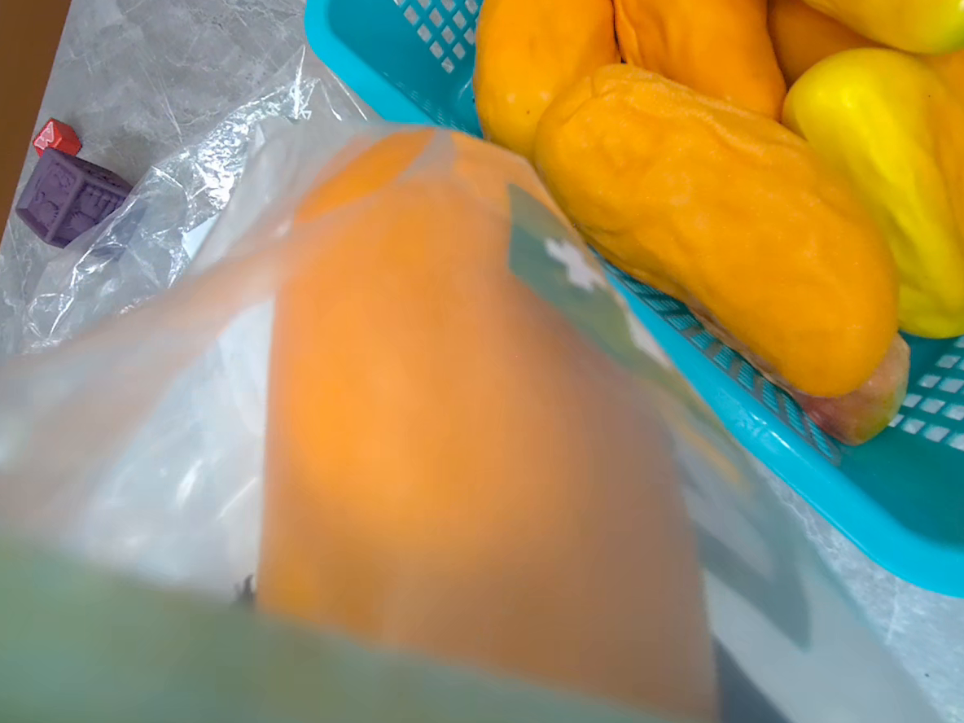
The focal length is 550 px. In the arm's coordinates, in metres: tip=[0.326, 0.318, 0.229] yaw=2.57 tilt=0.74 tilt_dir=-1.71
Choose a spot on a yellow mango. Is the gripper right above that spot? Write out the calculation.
Yellow mango: pixel (875, 111)
Where the gripper would land: (605, 493)
Offset right in the picture: about 0.112 m
Offset up in the picture: about 0.137 m
Picture right, in the arm's axes = (cos(yaw), sin(yaw)) = (cos(2.57), sin(2.57)) = (-0.841, 0.541)
Picture up, in the arm's axes = (-sin(yaw), cos(yaw)) = (-0.541, -0.841)
Move = offset right * picture right + offset up * picture up = 0.112 * (-0.841, 0.541) + 0.137 * (-0.541, -0.841) = (-0.168, -0.055) m
Goal = tip + move = (0.326, 0.318) + (-0.168, -0.055) = (0.158, 0.263) m
Distance to move = sqrt((-0.168)^2 + (-0.055)^2) = 0.177 m
Lined up (within 0.02 m)? 0.177 >= 0.02, so no
